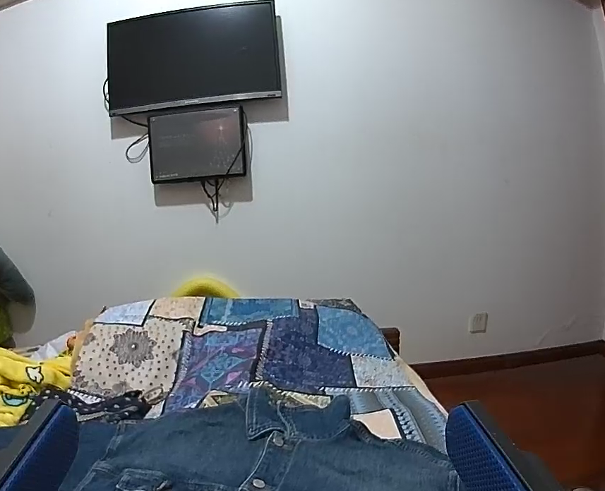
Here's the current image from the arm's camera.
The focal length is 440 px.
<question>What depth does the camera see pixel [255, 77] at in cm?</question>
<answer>166 centimeters.</answer>
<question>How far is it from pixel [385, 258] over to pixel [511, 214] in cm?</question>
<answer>65 centimeters.</answer>
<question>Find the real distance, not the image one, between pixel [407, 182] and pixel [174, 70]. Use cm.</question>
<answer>108 centimeters.</answer>
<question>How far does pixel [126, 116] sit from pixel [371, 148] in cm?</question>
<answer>105 centimeters.</answer>
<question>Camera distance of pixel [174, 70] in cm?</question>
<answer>163 centimeters.</answer>
